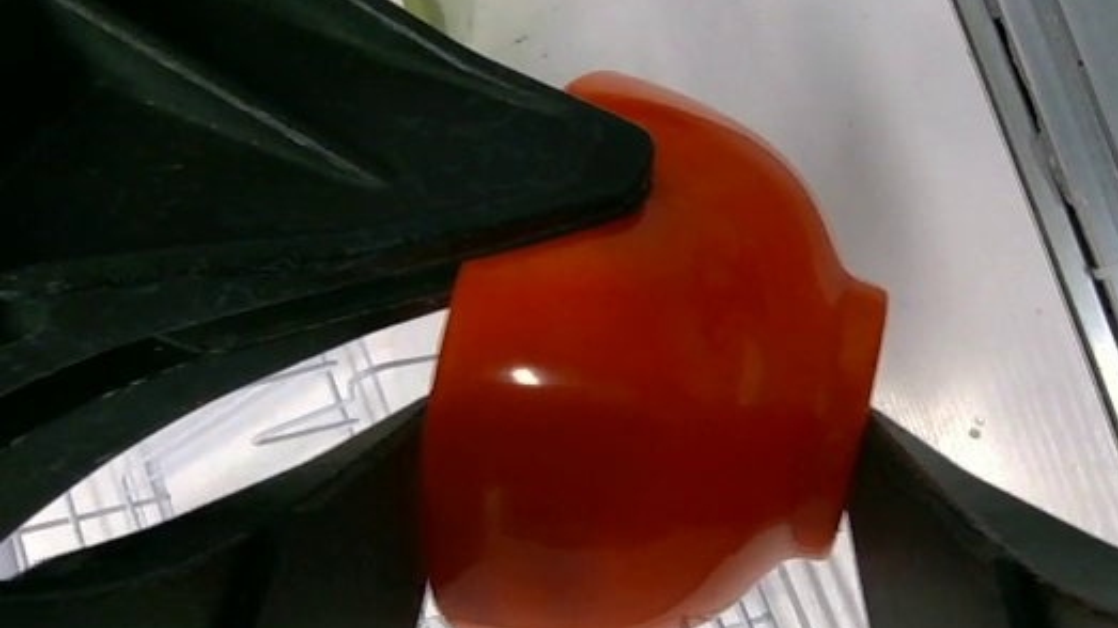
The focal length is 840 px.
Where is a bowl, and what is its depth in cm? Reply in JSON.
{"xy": [648, 406], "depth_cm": 11.6}
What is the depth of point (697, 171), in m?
0.13
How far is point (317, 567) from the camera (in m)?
0.10
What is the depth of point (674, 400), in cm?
11.7
